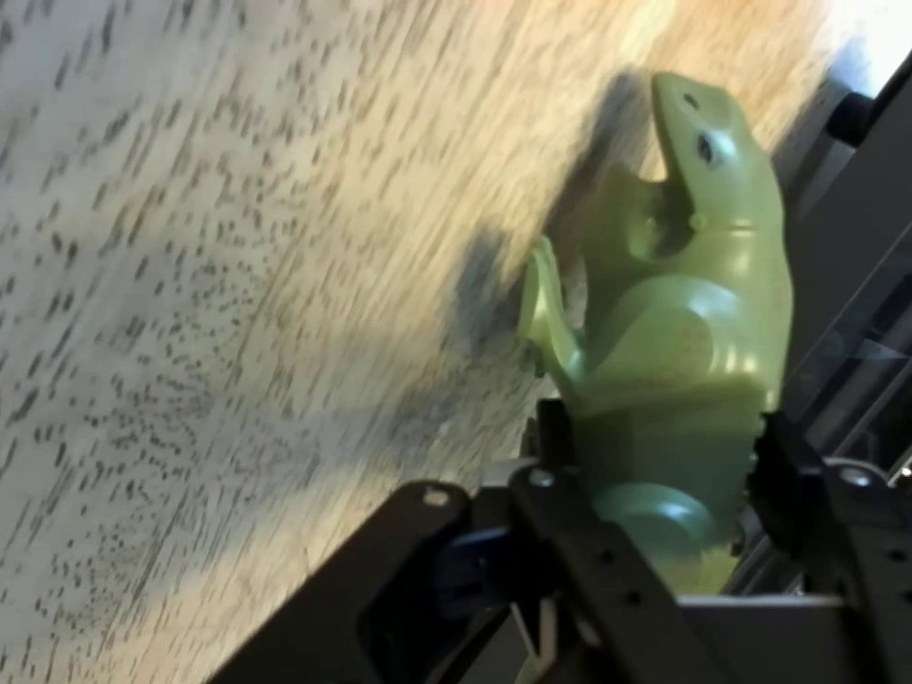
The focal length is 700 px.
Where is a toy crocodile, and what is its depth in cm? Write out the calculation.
Location: (669, 367)
Edges: (522, 308), (786, 350)
Apparent span = √((786 - 522)² + (350 - 308)²) = 267 px
Real span ≈ 5.5 cm
Depth = focal length × real span / apparent span = 700 × 5.5 / 267 = 14.4 cm
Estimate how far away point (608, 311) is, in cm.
14.6
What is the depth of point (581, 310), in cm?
19.9
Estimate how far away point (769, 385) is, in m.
0.140
